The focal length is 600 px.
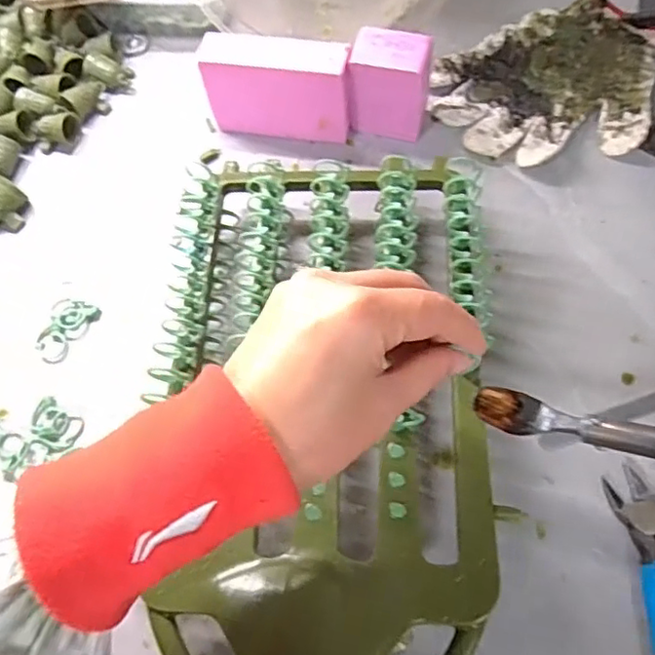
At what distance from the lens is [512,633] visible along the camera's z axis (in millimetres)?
319

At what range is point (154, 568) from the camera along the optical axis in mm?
217

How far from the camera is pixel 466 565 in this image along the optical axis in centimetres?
29.3

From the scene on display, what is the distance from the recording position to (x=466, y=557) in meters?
0.296

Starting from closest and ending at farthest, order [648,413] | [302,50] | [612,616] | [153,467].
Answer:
1. [153,467]
2. [612,616]
3. [648,413]
4. [302,50]

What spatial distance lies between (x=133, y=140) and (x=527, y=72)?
1.070 ft

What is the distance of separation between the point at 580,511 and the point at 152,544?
24.3 cm

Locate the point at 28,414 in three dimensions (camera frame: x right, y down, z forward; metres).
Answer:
(-0.195, 0.057, 0.392)

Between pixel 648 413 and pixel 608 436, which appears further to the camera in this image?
pixel 648 413

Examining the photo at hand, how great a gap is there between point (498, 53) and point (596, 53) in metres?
0.078

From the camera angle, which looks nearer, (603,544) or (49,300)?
(603,544)

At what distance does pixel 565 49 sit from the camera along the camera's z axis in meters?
0.494

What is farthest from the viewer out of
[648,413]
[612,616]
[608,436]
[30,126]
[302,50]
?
[30,126]

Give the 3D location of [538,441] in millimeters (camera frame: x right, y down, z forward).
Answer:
(127, 68, 362)

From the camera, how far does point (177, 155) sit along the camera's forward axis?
0.484 m

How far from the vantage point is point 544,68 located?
48.6 centimetres

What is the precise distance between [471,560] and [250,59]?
35.4cm

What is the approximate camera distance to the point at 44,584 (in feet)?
0.656

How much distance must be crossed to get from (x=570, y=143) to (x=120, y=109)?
367 millimetres

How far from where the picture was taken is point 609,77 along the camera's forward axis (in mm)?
476

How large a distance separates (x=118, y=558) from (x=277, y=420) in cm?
7.2

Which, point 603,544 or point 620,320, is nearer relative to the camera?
point 603,544

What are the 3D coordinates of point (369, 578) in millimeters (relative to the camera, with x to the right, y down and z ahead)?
(20, 121, 290)
